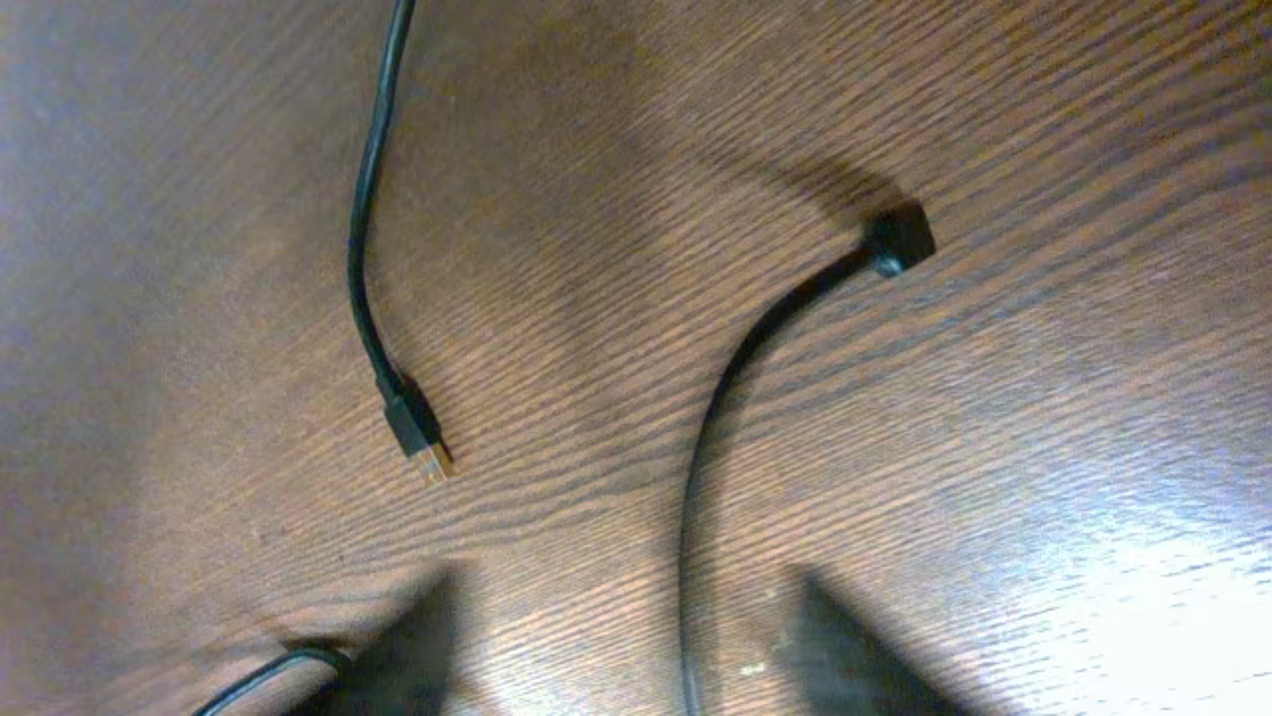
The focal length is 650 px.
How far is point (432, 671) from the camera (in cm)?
7.2
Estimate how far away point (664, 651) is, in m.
0.206
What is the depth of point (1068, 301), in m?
0.157
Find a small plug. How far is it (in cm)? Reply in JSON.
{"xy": [899, 231], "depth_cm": 16.5}
